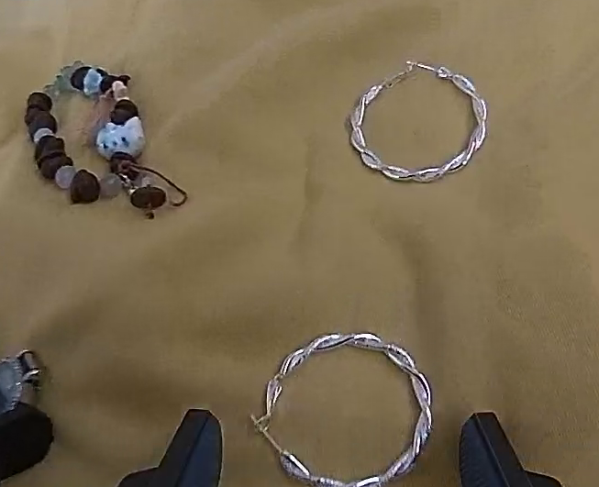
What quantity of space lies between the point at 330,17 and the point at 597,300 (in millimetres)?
132

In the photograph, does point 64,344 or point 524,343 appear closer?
point 524,343

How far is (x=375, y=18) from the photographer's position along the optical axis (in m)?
0.185

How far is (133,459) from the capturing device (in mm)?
130

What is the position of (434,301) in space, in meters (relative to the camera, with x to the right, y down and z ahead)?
(0.032, 0.013, 0.130)

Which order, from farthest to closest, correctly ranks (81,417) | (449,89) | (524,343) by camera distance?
(449,89) > (81,417) > (524,343)

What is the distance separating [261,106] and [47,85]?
104 millimetres

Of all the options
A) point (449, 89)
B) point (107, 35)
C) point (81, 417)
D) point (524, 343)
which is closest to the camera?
point (524, 343)

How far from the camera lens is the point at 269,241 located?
0.499 ft

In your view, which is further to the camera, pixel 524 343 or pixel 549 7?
pixel 549 7

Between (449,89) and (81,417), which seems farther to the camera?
(449,89)

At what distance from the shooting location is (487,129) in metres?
0.150

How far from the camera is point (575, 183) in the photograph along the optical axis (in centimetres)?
13.2

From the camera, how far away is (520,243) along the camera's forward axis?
129mm

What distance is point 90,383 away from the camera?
145 millimetres

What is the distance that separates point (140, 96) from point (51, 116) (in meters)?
0.038

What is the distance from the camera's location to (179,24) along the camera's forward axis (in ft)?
0.694

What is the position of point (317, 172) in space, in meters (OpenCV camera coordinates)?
(0.005, -0.020, 0.159)

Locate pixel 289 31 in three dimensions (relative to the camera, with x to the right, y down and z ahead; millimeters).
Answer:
(-4, -75, 192)

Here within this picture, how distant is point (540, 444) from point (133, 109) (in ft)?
0.538

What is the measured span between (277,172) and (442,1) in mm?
87

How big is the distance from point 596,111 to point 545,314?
2.53 inches

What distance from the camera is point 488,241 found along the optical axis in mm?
133
